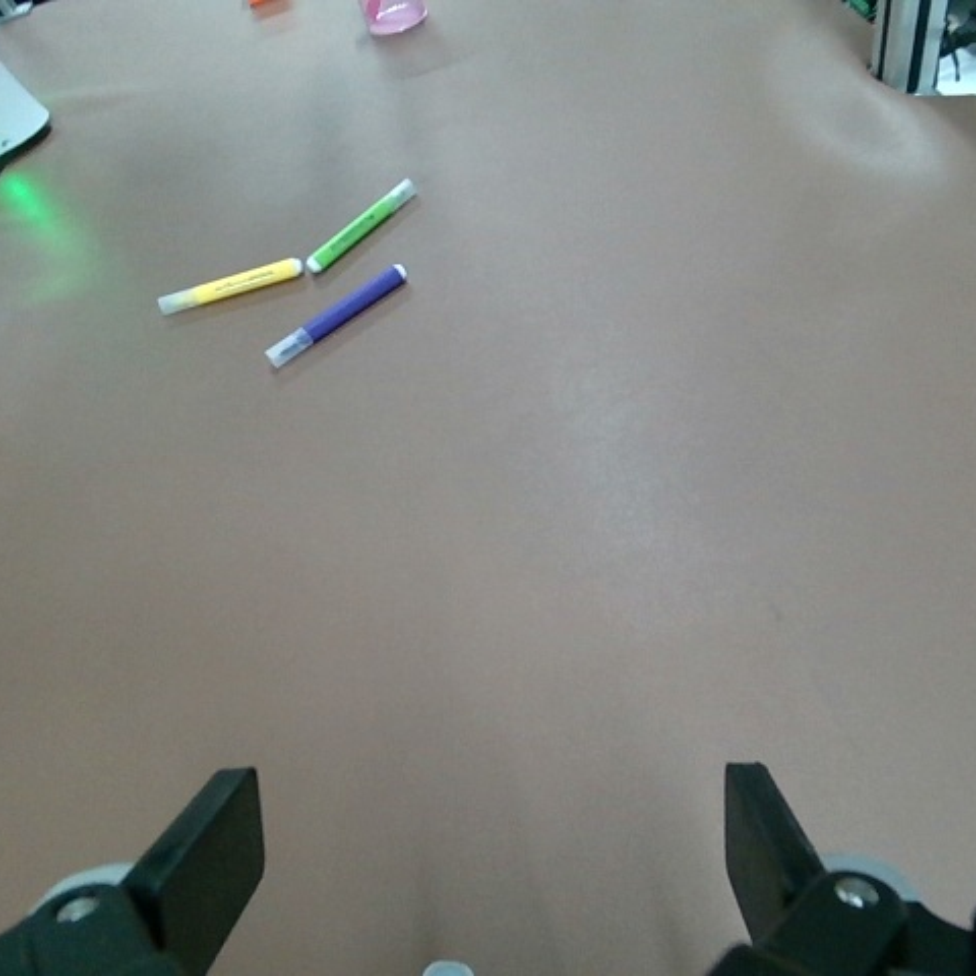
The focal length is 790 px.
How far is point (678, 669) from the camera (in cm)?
39.6
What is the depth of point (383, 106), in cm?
87.8
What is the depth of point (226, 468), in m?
0.557
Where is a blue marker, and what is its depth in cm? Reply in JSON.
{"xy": [334, 316], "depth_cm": 62.6}
